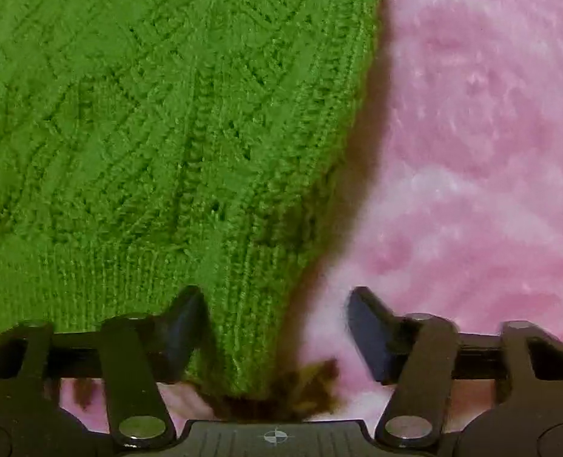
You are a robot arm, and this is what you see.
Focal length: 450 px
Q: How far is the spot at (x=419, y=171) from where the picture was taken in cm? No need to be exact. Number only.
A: 18
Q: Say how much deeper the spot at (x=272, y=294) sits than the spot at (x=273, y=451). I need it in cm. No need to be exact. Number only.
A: 8
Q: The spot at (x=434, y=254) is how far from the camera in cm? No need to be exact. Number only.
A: 17
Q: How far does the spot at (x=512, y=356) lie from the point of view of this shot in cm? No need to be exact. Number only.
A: 7
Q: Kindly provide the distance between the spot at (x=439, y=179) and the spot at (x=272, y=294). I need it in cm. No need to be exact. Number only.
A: 9
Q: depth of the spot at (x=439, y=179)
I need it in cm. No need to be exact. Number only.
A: 18
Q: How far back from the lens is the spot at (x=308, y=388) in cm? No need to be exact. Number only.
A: 17
